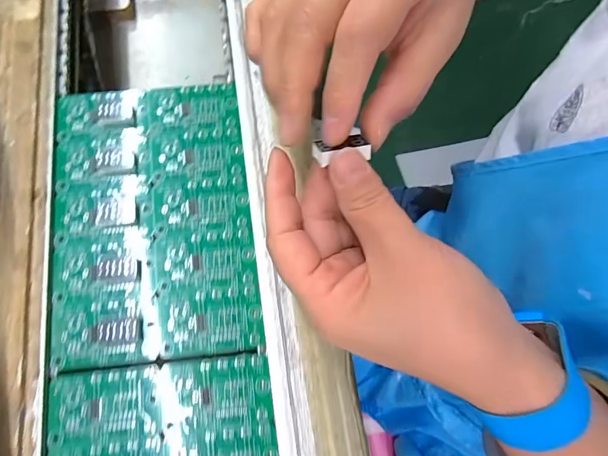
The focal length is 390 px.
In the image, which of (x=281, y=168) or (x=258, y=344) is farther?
(x=258, y=344)

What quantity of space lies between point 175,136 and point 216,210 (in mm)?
62

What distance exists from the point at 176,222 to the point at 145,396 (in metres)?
0.104

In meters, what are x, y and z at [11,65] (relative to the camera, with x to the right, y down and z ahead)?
(-0.202, -0.112, 0.246)

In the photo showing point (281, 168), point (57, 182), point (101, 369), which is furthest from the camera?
point (57, 182)

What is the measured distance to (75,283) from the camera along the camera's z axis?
0.721 ft

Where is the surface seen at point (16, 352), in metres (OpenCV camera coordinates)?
(-0.160, 0.069, 0.195)

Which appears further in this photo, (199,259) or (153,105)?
(153,105)

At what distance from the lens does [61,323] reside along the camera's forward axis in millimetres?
211

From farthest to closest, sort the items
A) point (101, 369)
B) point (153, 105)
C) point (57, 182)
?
point (153, 105), point (57, 182), point (101, 369)

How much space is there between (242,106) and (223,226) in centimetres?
8.6

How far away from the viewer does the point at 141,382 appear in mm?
210

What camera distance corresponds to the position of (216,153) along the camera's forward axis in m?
0.260

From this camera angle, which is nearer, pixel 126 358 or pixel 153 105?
pixel 126 358

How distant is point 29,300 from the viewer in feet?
0.679

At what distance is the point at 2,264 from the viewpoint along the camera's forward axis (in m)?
0.206

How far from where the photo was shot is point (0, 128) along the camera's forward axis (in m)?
0.231

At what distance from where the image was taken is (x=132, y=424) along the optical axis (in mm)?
202

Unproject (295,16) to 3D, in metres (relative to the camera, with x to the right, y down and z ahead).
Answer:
(-0.005, -0.087, 0.163)

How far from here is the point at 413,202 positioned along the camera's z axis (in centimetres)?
44.9

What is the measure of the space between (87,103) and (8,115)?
50 mm

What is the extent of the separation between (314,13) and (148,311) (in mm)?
177

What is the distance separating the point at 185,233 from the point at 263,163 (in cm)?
6.7
